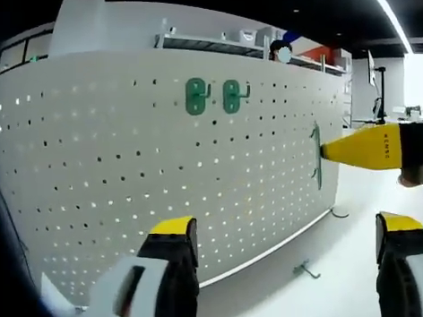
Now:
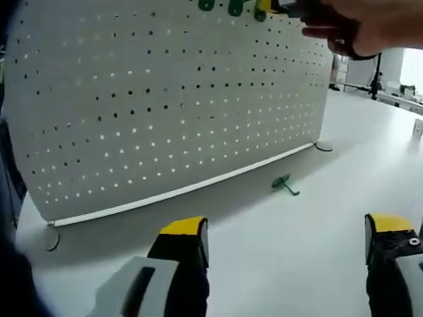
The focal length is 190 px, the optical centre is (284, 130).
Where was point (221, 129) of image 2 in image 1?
[236, 230]
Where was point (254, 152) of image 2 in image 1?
[272, 239]
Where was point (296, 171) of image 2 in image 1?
[315, 250]
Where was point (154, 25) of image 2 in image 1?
[141, 144]
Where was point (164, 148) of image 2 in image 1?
hidden
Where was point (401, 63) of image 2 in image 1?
[403, 84]
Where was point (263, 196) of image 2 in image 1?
[285, 283]
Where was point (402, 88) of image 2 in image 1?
[408, 110]
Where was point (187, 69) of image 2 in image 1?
[190, 185]
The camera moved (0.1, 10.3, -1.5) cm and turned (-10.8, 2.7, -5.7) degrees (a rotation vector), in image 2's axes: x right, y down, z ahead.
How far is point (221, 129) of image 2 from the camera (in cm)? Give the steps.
Match in image 1: (236, 230)
Lens distortion: too large to triangulate
Depth ≈ 31.4 cm
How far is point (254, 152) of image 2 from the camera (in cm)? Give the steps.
Match in image 1: (272, 239)
Lens distortion: too large to triangulate
Depth ≈ 39.2 cm
